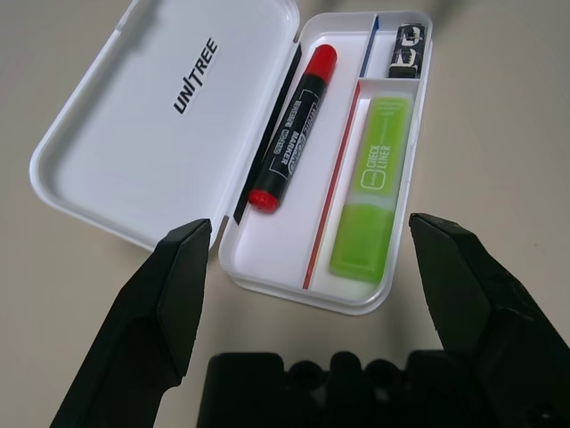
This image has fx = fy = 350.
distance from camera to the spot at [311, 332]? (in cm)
Roughly 16.5cm.

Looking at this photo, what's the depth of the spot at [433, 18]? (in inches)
That's 9.6in.

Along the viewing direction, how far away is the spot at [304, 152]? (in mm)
209mm.

